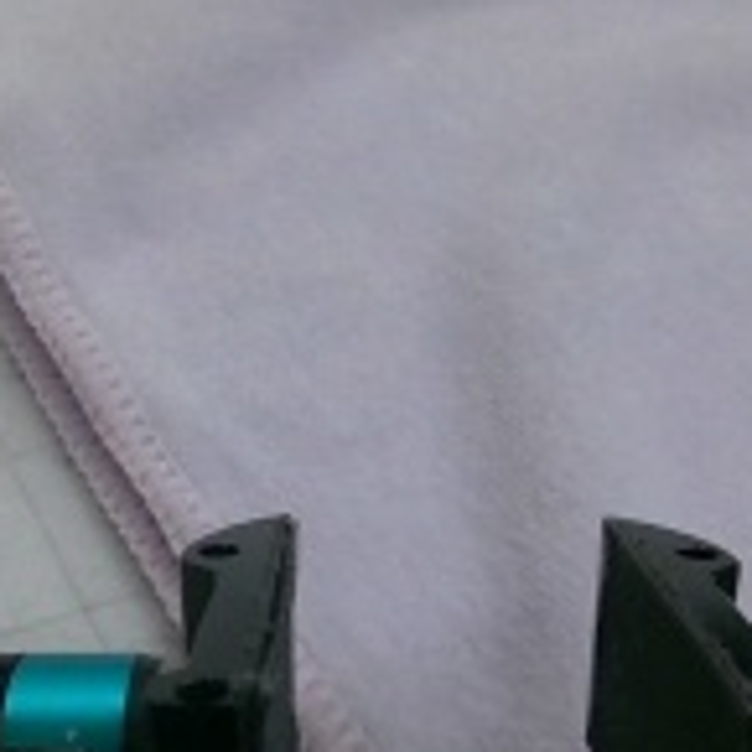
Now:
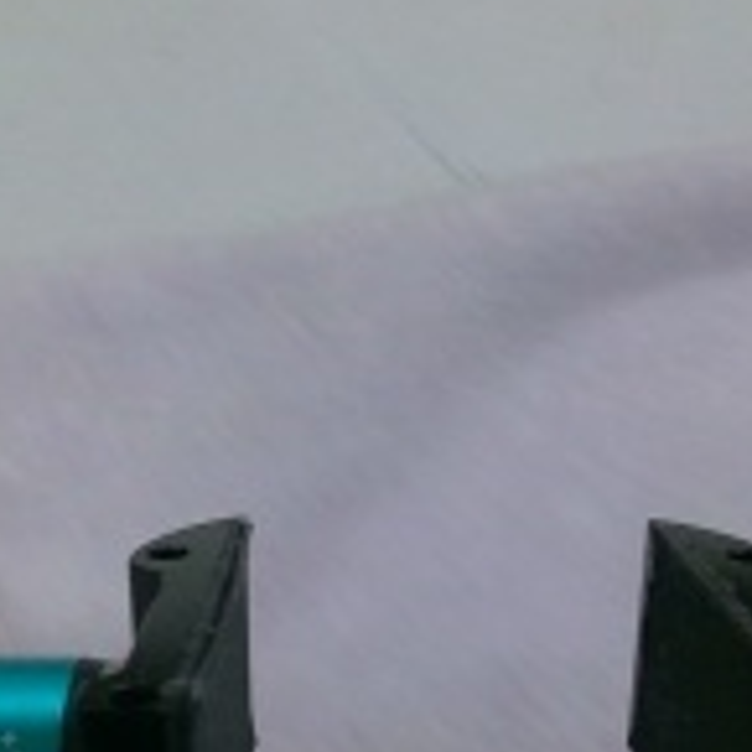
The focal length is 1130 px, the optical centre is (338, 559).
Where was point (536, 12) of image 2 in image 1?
out of view
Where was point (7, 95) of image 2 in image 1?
out of view
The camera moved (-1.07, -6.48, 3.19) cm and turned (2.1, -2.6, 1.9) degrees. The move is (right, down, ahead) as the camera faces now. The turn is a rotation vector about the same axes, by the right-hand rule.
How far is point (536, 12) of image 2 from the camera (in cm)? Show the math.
Match in image 1: out of view, so can't triangulate
Estimated depth ~ 30.4 cm
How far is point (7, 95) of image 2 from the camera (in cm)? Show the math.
Match in image 1: out of view, so can't triangulate
Estimated depth ~ 22.2 cm
